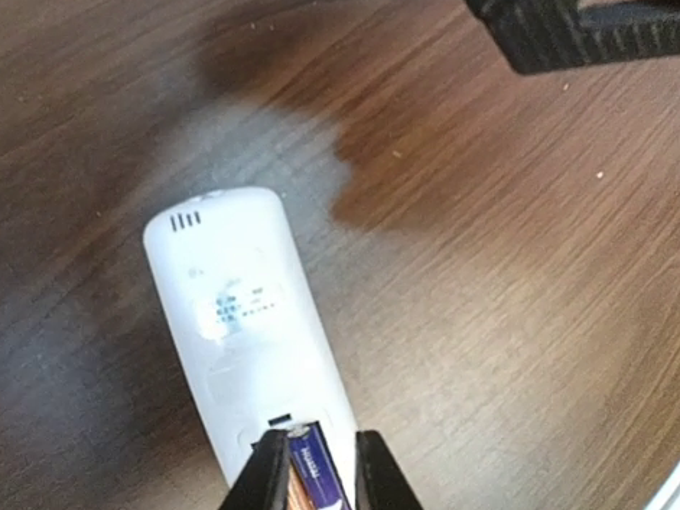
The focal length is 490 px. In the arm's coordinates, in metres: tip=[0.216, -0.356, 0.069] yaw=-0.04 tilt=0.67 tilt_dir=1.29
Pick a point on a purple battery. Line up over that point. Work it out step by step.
Purple battery: at (312, 461)
Spot straight below the gripper: (296, 410)
Error right in the picture ~ 0.006 m
Error up in the picture ~ -0.016 m
Picture right, in the arm's axes = (cos(yaw), sin(yaw)) = (cos(-0.04), sin(-0.04)) = (0.999, -0.040)
Picture up, in the arm's axes = (-sin(yaw), cos(yaw)) = (0.040, 0.999)
Move = error right * picture right + error up * picture up = 0.006 * (0.999, -0.040) + (-0.016) * (0.040, 0.999) = (0.005, -0.016) m
Target = tip + move = (0.216, -0.356) + (0.005, -0.016) = (0.221, -0.372) m
Length of the move = sqrt(0.005**2 + (-0.016)**2) = 0.017 m
Lined up before moving (within 0.02 m)? 0.017 < 0.02, so yes
